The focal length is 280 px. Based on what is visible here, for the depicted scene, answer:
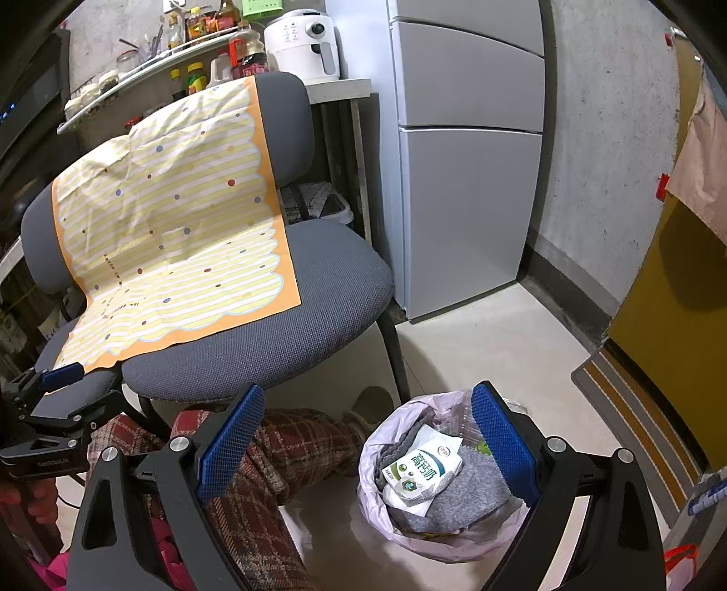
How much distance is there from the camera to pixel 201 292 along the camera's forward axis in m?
0.398

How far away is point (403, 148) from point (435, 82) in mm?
187

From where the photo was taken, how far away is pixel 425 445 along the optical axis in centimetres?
39.7

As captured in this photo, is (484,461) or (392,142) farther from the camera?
(392,142)

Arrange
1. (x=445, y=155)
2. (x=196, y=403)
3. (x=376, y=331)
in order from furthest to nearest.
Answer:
(x=376, y=331), (x=445, y=155), (x=196, y=403)

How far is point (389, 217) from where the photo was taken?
0.797 metres

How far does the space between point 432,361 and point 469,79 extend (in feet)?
2.592

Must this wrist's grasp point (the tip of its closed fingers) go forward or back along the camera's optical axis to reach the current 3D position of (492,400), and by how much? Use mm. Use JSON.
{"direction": "back", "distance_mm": 35}

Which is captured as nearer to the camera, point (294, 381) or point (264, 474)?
point (264, 474)

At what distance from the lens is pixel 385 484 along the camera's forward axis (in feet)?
1.170

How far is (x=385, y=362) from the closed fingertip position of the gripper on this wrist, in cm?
72.4

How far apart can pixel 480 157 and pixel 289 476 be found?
813mm

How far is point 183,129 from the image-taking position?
0.396 m

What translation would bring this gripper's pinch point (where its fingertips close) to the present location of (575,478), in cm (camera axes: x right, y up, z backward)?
(5.5, -0.9, 8.0)

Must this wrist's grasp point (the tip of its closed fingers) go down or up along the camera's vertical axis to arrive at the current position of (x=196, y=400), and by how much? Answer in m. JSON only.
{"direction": "down", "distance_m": 0.072}

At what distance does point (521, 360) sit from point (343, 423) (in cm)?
59.4

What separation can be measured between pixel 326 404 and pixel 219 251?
1.605 ft

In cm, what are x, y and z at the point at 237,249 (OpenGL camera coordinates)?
(-25.7, 12.1, -50.9)

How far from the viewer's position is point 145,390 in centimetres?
26.7

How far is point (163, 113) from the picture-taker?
1.200 ft

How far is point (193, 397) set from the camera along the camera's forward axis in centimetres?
27.5

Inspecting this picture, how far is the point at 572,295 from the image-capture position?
84.0 cm

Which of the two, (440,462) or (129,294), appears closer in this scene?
(440,462)

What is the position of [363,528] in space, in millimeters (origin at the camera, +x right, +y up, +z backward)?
(-7, -492, -491)

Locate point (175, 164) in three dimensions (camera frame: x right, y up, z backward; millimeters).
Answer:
(-392, 297, -418)

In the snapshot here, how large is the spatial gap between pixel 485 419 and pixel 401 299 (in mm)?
845

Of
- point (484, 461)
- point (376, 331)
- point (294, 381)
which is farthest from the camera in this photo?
point (376, 331)
